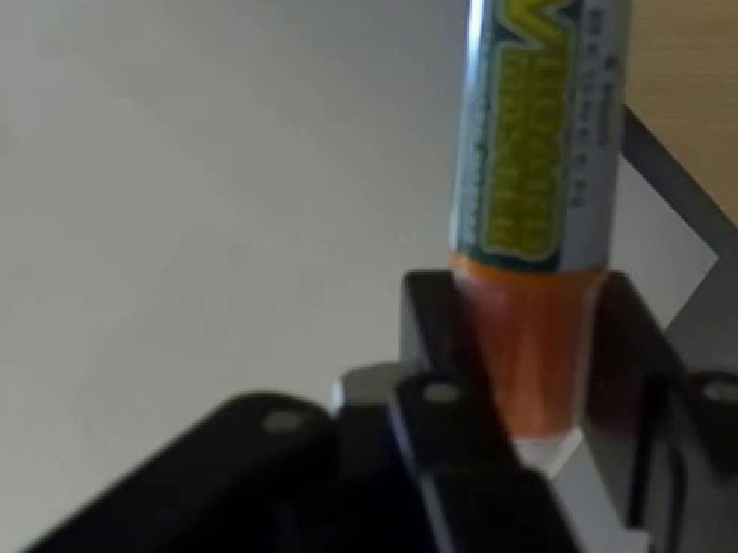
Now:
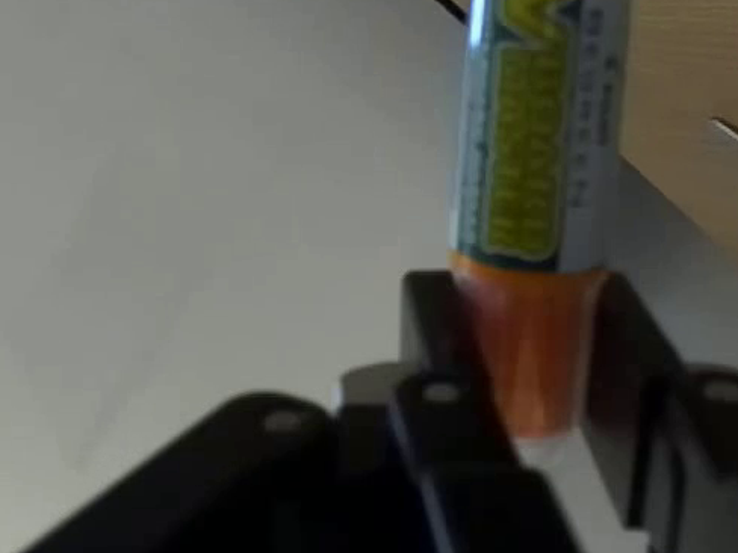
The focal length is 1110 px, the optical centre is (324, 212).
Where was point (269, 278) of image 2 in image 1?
[366, 340]
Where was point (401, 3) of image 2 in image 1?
hidden
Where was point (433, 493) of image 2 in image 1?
on the gripper
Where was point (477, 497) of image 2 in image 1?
on the gripper
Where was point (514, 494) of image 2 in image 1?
on the gripper
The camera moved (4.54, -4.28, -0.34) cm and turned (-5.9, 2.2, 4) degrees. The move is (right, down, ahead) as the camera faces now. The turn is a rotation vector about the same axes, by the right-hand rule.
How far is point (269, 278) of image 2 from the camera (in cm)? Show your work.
In image 1: (366, 340)
Lens distortion: small
Corrected for the turn = (366, 340) rotated by (5.9, -2.2, -4) degrees = (328, 223)
Disparity in x = 328 - 269 = 59 px
Pixels from centre = 328 - 324 = 4 px
Depth = (focal length * move right - pixels from centre * move ahead) / disparity = (1110 * 4.54 - 4 * (-0.34)) / 59 = (5039.4 - (-1.36)) / 59 = 5040.76 / 59 = 85.4 cm
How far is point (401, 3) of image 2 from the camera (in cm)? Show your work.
In image 1: hidden, so can't triangulate
Depth ≈ 87.3 cm
